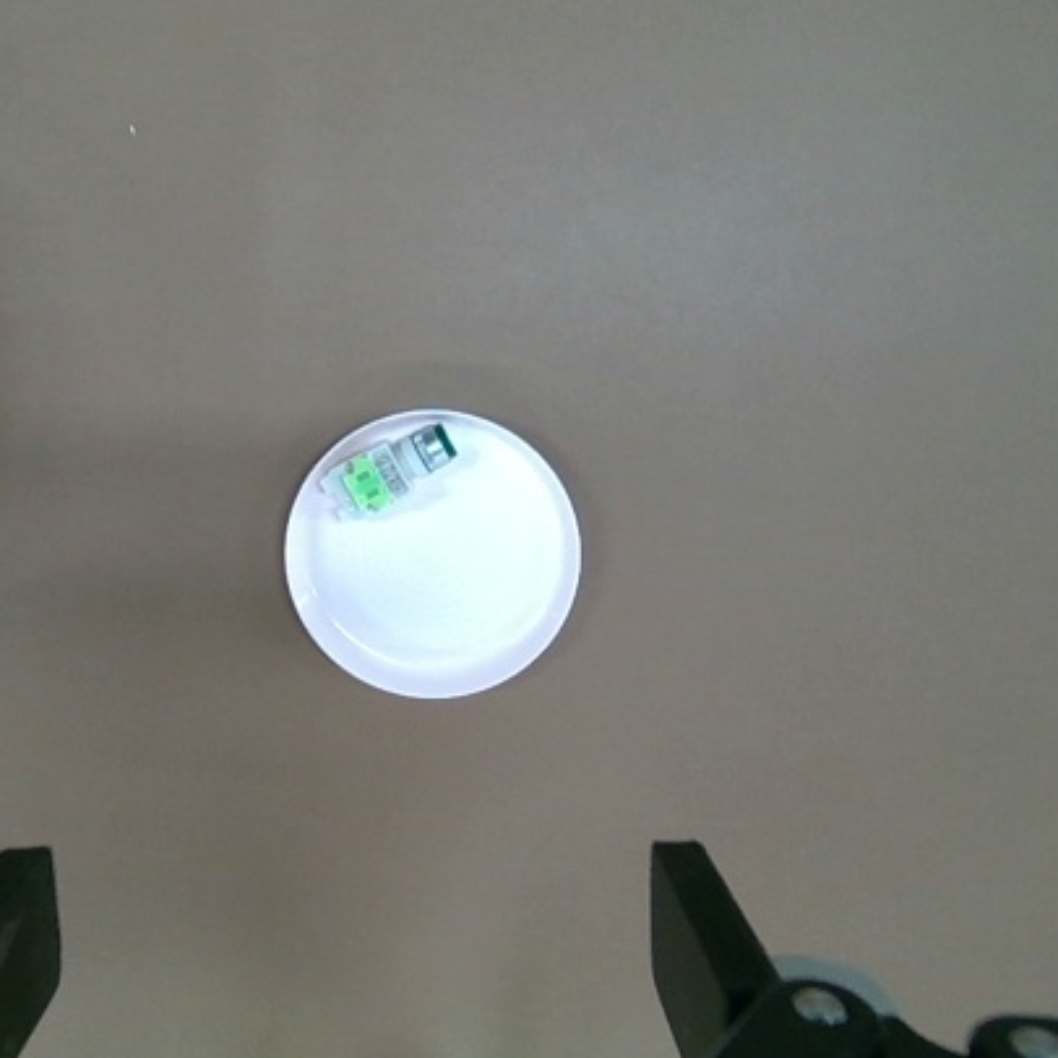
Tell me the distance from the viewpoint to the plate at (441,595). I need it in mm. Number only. 651
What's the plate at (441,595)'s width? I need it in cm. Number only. 18.5
